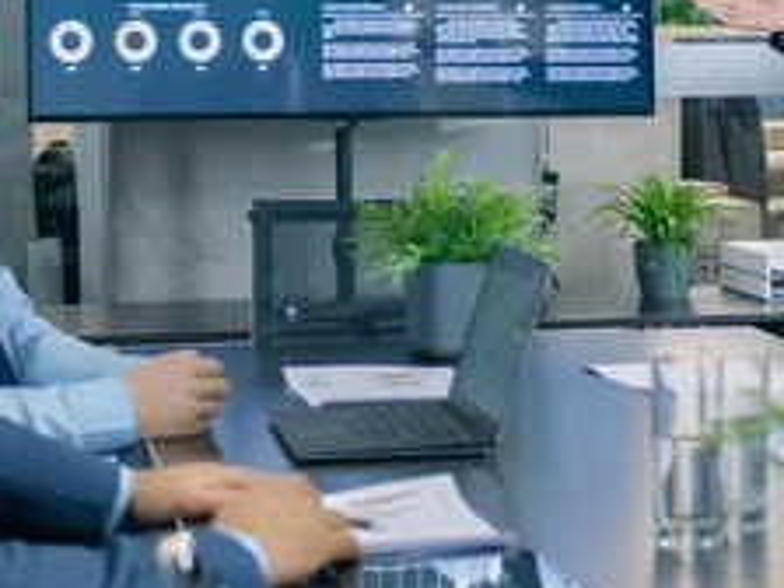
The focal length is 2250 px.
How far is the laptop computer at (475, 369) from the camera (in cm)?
256.4
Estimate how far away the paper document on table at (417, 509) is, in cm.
206.6
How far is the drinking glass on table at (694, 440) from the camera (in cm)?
201.4
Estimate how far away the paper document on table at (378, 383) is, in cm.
293.1
